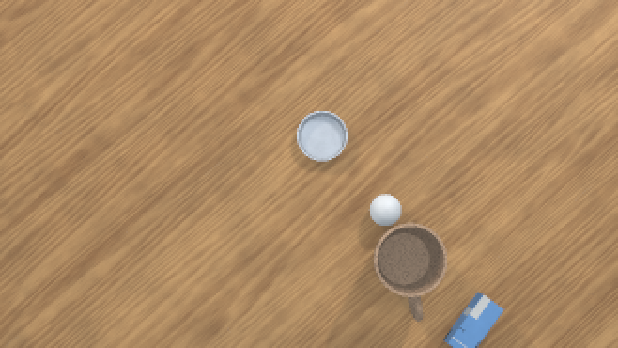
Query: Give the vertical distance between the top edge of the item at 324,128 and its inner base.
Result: About 0.4 inches
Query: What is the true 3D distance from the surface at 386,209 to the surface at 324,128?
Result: About 5.4 inches
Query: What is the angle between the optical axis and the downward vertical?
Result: About 7 deg
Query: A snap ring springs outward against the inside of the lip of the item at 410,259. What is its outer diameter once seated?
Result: About 3.0 inches
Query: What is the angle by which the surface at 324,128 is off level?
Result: About 1 deg
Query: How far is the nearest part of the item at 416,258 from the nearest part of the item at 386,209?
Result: About 0.3 inches
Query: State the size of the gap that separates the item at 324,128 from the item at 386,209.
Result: About 2.8 inches
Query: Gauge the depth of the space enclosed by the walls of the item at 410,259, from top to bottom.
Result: About 3.5 inches
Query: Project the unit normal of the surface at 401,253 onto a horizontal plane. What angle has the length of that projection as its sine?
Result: About 0 deg
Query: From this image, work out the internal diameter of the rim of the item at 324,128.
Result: About 2.4 inches
